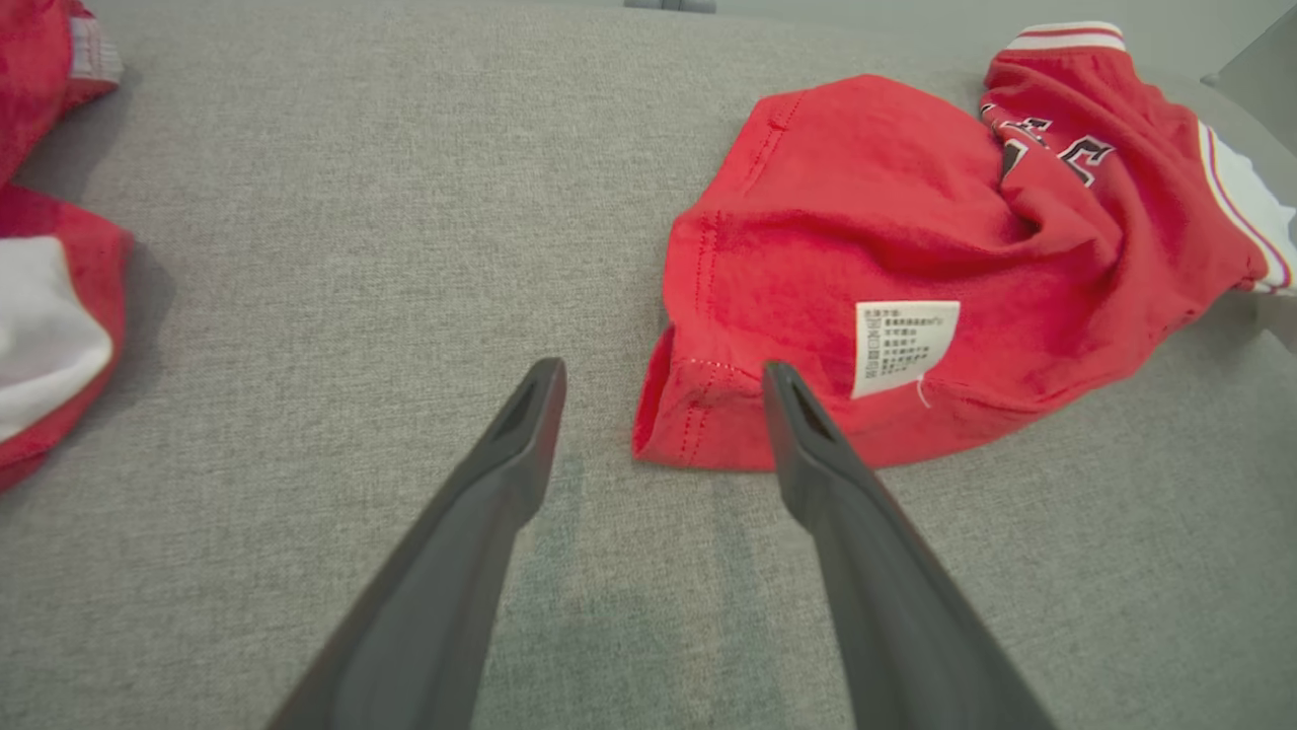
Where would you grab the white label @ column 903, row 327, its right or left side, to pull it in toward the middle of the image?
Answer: left
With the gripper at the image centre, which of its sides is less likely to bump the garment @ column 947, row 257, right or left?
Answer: left
